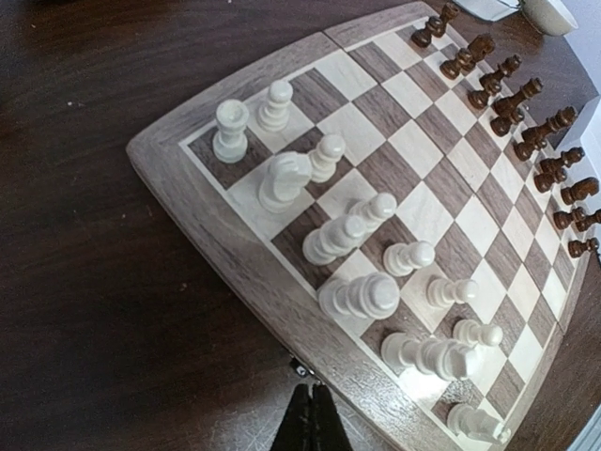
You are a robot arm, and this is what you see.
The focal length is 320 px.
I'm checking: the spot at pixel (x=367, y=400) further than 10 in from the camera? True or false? False.
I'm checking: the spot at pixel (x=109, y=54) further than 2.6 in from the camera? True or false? True.
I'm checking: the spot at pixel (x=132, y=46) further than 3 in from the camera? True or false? True.
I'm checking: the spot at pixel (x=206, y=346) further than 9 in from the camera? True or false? False.
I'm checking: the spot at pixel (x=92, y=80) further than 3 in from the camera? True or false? True.
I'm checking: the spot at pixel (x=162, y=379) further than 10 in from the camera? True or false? False.
